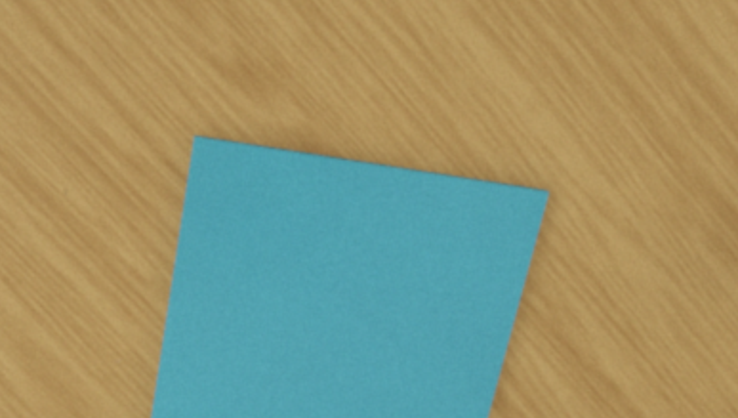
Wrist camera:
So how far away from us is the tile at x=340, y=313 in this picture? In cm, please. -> 24.1
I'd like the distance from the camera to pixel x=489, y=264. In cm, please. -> 24.4
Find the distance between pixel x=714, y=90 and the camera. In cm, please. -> 24.2
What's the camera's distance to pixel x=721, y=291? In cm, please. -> 25.9
